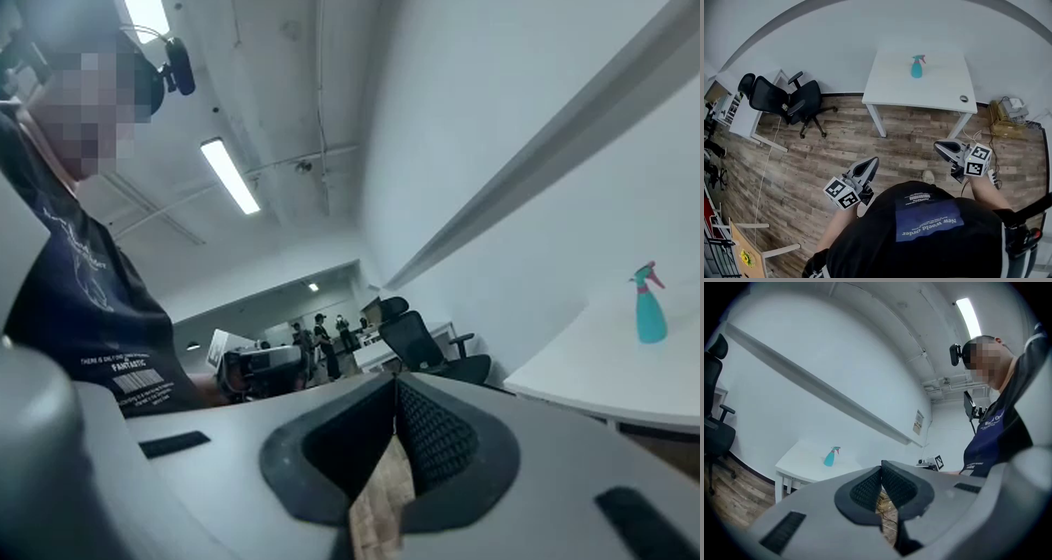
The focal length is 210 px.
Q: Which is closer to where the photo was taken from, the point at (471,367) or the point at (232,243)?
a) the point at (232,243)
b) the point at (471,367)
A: b
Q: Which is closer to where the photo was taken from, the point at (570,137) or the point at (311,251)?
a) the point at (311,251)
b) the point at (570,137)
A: b
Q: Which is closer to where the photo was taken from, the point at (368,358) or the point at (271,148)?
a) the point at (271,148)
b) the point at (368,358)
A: b
